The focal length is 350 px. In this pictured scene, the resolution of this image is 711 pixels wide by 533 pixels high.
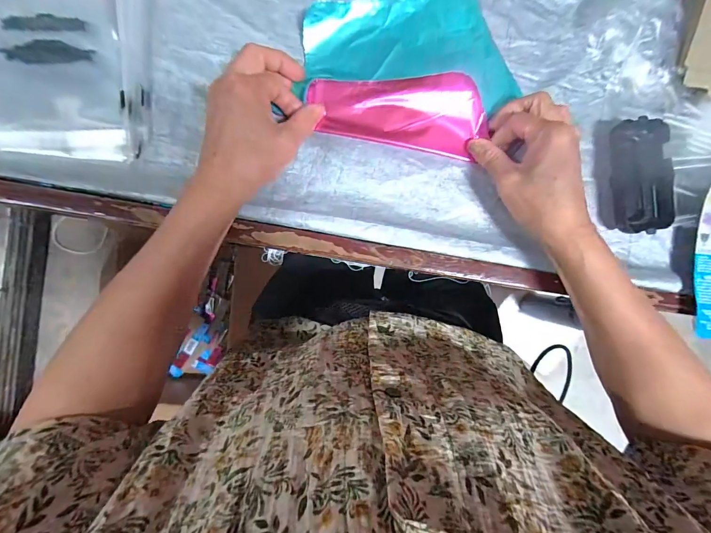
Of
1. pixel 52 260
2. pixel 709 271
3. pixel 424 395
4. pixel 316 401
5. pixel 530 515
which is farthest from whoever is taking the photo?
pixel 52 260

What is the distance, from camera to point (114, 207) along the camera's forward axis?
31.5cm

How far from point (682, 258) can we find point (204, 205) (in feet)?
1.534

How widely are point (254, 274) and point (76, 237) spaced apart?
2.092ft

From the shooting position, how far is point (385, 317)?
0.356 metres

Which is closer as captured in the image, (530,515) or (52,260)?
(530,515)

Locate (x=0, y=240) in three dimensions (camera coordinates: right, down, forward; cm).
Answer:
(-90.0, -6.5, 87.7)

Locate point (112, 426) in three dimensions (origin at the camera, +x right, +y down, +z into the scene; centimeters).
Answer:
(-17.8, 11.7, 25.3)

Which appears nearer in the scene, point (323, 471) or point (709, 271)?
point (323, 471)

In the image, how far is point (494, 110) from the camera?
35.4cm

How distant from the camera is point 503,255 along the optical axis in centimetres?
34.7

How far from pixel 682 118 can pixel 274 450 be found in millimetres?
464

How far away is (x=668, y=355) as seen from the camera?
0.276 m

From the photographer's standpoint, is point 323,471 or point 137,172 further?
point 137,172

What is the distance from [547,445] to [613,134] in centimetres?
31.7

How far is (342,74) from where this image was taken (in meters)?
0.341

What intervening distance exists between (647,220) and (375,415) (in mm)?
343

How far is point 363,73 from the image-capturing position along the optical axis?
34.4 centimetres

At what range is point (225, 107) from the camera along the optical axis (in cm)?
26.8

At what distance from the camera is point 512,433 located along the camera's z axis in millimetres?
225

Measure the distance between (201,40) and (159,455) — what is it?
0.354 meters

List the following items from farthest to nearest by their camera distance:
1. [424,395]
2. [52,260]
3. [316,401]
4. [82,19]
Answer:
1. [52,260]
2. [82,19]
3. [424,395]
4. [316,401]

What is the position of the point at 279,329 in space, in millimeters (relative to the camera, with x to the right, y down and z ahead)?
(-89, 74, 408)
